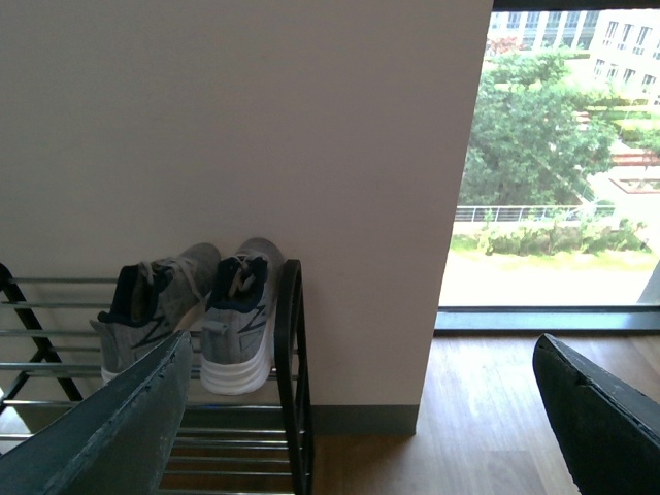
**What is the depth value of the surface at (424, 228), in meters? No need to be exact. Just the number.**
0.62

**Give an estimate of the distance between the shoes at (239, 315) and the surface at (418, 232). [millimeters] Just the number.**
308

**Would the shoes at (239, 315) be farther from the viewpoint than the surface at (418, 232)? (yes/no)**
No.

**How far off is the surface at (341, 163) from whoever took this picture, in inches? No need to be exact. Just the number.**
22

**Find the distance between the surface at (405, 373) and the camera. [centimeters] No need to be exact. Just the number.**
82

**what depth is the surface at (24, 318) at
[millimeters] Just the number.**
688

